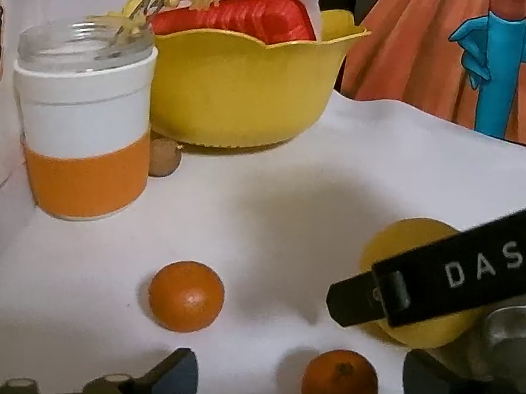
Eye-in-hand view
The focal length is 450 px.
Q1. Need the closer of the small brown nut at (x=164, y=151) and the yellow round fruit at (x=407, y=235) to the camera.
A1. The yellow round fruit

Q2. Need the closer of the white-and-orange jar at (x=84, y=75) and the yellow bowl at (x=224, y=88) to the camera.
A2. The white-and-orange jar

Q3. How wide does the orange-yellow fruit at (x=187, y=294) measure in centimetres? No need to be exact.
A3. 3 cm

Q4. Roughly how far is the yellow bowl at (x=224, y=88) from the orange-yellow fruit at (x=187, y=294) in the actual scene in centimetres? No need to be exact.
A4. 15 cm

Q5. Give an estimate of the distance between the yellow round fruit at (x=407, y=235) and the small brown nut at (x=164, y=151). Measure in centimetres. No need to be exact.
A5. 17 cm

